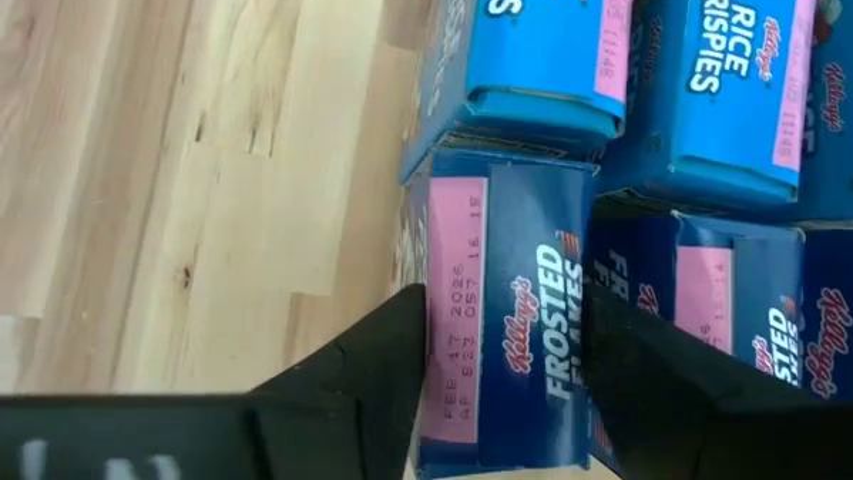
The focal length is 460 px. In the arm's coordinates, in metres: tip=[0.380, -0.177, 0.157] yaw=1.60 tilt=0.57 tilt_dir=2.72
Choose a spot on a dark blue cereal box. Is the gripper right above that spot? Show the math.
Dark blue cereal box: pixel (499, 207)
Spot straight below the gripper: (505, 302)
Gap right in the image ≈ -0.007 m
Gap up in the image ≈ 0.020 m
Image right, in the arm's axes = (cos(yaw), sin(yaw)) = (cos(1.60), sin(1.60)) = (-0.029, 1.000)
Image up, in the arm's axes = (-sin(yaw), cos(yaw)) = (-1.000, -0.029)
Move = gap right · image right + gap up · image up = -0.007 · (-0.029, 1.000) + 0.020 · (-1.000, -0.029) = (-0.020, -0.008) m
Goal = tip + move = (0.380, -0.177) + (-0.020, -0.008) = (0.360, -0.185) m
Distance to move = √((-0.020)² + (-0.008)²) = 0.022 m
Lined up (within 0.02 m)? 0.022 ≥ 0.02, so no
